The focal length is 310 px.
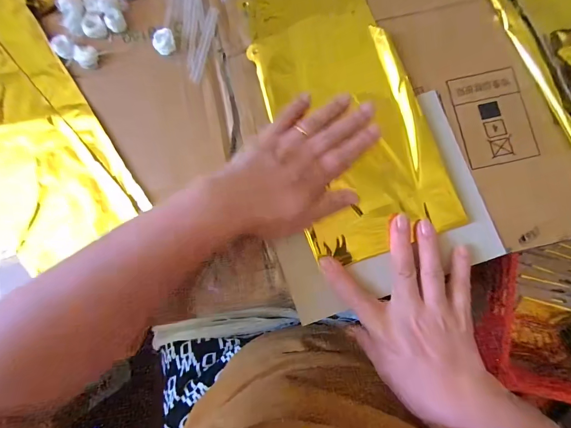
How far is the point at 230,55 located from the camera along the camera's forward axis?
31.2 centimetres

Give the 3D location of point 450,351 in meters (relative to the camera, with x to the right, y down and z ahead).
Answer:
(0.126, 0.105, 0.236)

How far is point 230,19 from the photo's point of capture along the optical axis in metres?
0.318

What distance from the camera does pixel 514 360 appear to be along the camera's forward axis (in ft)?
2.121

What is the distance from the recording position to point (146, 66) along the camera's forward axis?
0.316 metres

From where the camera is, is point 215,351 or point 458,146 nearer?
point 458,146

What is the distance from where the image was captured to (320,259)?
0.281 metres

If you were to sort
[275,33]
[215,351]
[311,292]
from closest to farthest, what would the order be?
[311,292] < [275,33] < [215,351]

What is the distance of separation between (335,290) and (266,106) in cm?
18.5

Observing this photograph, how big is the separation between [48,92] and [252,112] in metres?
0.210

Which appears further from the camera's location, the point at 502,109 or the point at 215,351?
the point at 215,351

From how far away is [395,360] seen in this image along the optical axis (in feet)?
0.817

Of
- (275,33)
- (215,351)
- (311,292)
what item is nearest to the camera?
(311,292)

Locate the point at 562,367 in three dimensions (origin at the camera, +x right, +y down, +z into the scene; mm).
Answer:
(543, 301, 605)

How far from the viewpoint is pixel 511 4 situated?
0.991 ft

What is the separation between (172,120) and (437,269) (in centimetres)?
28.3

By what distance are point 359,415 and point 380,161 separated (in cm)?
21.6

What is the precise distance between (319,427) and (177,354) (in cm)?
30.2

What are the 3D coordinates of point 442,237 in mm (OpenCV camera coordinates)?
(140, 21, 276)

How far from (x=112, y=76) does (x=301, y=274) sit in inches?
10.87

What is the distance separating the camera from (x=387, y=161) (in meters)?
0.288

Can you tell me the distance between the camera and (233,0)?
1.053ft

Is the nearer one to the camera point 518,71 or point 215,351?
point 518,71
